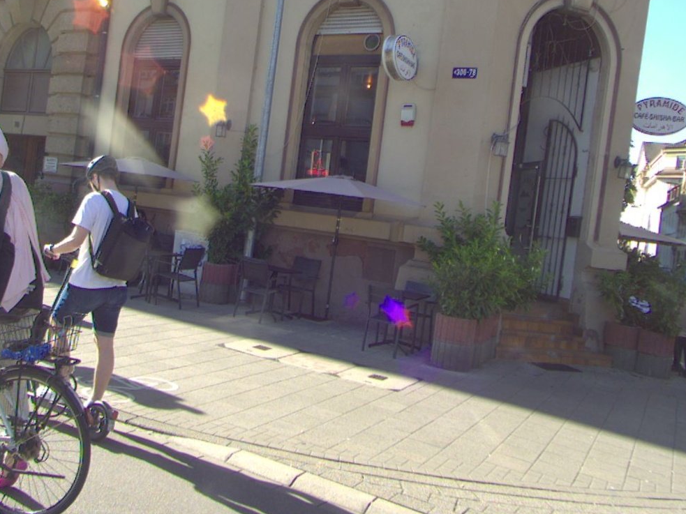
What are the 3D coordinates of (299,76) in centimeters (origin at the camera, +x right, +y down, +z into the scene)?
(-73, -290, 1138)

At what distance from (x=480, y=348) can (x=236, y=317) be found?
11.3ft

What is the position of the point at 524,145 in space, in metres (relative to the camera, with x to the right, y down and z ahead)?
(3.14, -1.88, 12.33)

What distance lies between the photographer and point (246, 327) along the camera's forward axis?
9447 millimetres

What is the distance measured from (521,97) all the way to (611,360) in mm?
3876

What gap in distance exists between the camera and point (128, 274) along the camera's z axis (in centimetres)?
454

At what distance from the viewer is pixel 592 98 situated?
10.9m

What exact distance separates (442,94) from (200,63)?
186 inches

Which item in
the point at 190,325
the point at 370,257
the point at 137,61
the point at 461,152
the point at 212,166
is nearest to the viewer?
the point at 190,325

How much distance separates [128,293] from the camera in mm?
4816

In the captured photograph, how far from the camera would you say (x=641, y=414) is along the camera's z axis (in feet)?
25.5

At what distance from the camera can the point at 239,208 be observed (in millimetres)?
10913

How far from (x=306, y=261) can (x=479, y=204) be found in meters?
2.92

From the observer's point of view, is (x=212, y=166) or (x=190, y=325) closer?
(x=190, y=325)

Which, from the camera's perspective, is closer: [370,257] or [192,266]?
[192,266]

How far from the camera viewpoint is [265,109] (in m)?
11.1

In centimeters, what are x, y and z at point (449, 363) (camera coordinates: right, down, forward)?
(124, 120, 838)

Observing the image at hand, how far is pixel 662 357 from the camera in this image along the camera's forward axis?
10229mm

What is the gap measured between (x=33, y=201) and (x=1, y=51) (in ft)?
46.1

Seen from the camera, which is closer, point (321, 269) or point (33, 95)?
point (321, 269)

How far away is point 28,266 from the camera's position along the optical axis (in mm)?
3160

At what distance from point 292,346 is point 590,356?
451cm

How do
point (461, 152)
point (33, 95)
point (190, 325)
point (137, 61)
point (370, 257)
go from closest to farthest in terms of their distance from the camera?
1. point (190, 325)
2. point (461, 152)
3. point (370, 257)
4. point (137, 61)
5. point (33, 95)
